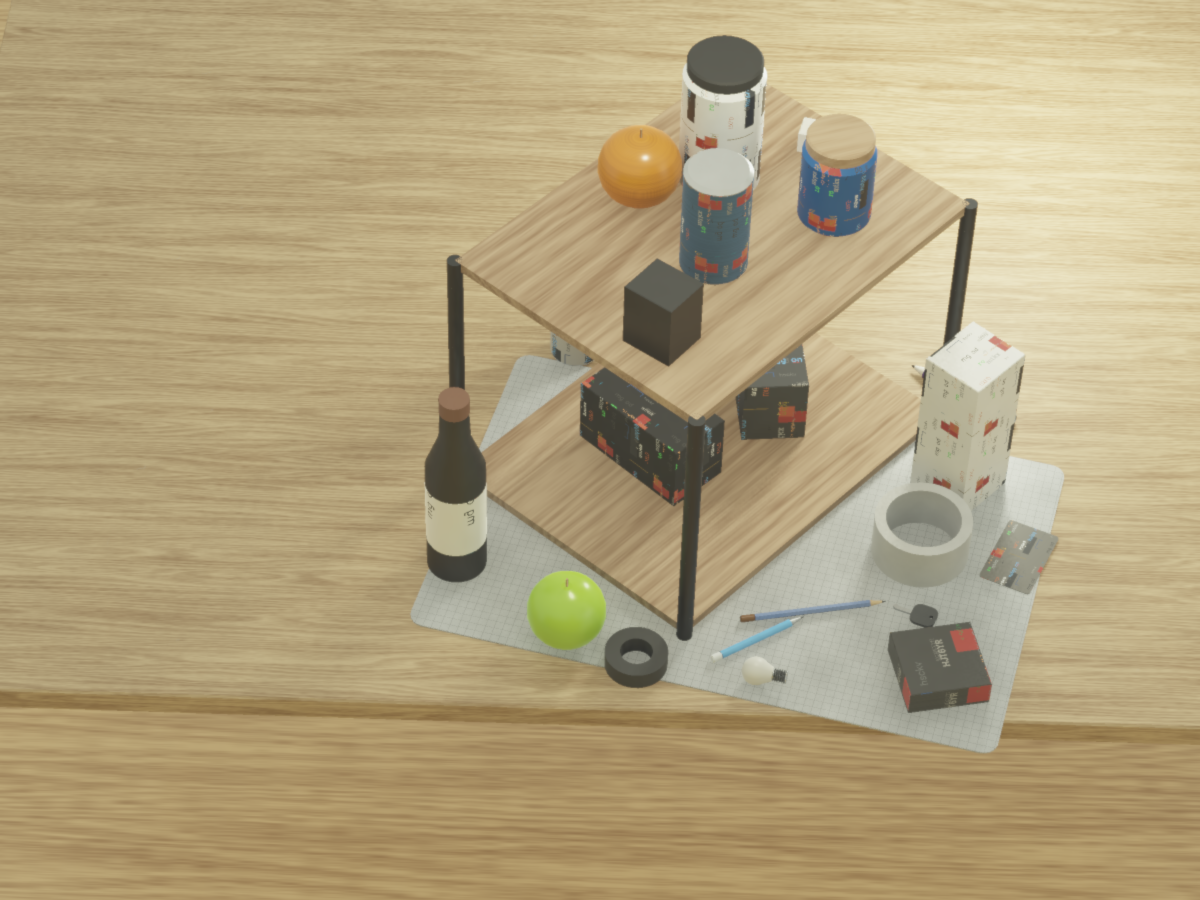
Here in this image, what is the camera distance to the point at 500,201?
3.68 meters

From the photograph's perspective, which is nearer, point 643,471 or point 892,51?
point 643,471

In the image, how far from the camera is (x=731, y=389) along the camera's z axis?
305.4cm

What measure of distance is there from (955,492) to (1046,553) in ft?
0.36

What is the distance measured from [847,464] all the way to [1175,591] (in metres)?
0.36

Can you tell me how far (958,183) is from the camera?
12.179ft

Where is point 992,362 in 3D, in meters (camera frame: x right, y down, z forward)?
(0.385, -0.086, 3.252)

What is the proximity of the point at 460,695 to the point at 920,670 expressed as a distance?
44.3 cm

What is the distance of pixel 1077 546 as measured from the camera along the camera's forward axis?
10.956ft

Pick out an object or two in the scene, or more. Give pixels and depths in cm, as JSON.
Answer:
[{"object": "pen", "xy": [754, 639], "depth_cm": 323.6}, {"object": "can", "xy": [716, 216], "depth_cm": 308.0}]

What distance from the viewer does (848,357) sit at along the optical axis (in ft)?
11.49

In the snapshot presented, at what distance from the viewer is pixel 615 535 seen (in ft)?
10.90

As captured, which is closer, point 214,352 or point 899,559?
point 899,559

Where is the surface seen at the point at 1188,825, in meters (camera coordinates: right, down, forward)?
(0.760, 0.485, 4.277)

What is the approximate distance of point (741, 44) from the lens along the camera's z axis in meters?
3.16

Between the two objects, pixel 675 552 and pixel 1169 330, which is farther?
pixel 1169 330

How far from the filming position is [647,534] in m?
3.32

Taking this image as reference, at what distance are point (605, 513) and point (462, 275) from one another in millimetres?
316
